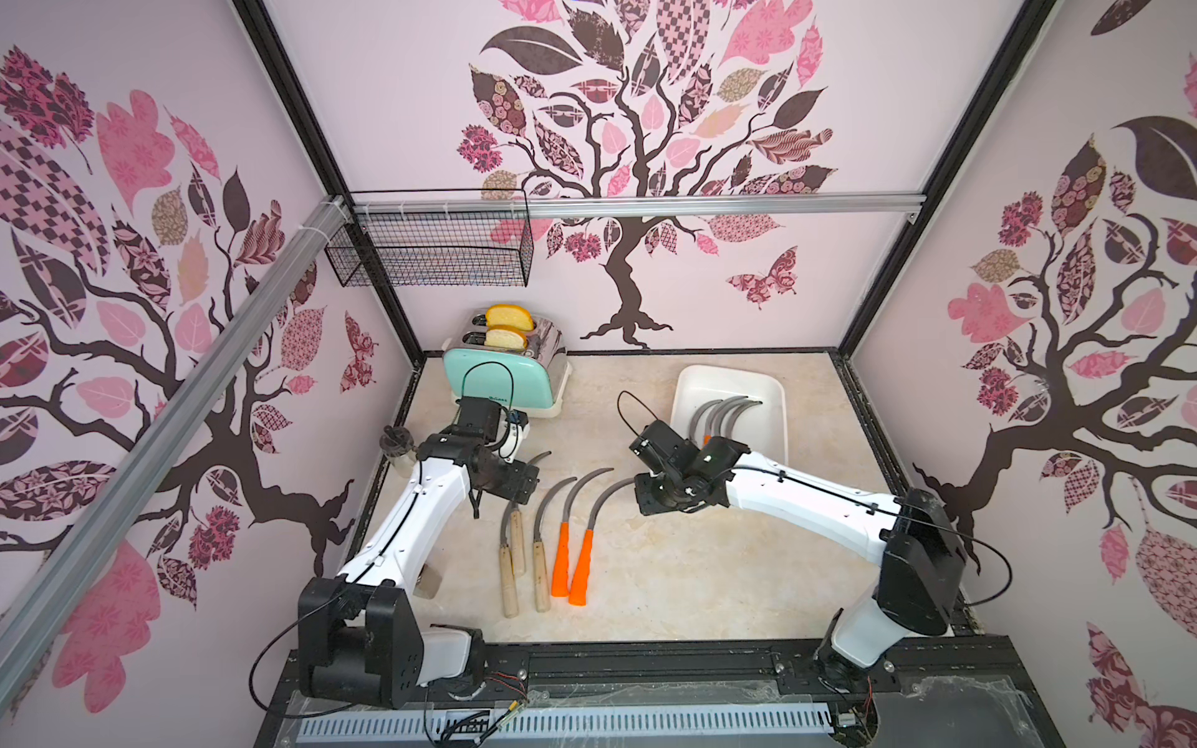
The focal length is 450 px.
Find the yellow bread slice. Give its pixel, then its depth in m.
(502, 313), 1.017 m
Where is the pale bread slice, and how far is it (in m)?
(504, 337), 0.998 m
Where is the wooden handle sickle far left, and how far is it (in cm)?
(510, 591), 83.6 cm
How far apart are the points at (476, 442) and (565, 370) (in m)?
0.57
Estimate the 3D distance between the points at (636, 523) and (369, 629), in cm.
59.2
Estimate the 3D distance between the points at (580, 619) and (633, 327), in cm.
72.9
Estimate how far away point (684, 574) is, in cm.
86.5
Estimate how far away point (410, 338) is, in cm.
119.8
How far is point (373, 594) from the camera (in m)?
0.41
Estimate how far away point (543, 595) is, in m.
0.82
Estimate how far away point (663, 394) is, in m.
1.16
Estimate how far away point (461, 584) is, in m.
0.85
